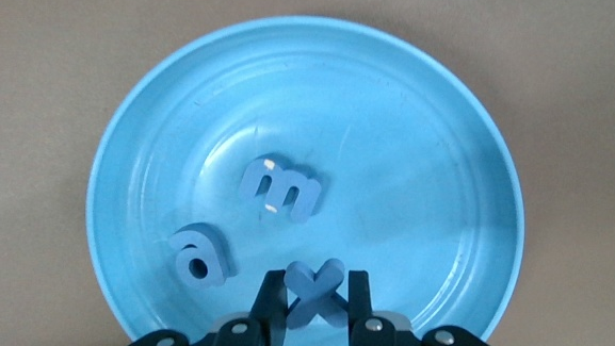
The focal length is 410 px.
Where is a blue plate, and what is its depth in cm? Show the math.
Pixel: (420, 210)
Edge pixels: (90, 179), (515, 176)
Size in pixels = sqrt((515 - 90)^2 + (179 - 176)^2) = 425 px
True size: about 18.9 cm
Depth = focal length * true size / size in pixels = 410 * 18.9 / 425 = 18.2 cm
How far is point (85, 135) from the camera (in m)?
0.207
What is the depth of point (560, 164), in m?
0.204
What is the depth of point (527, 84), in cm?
19.6
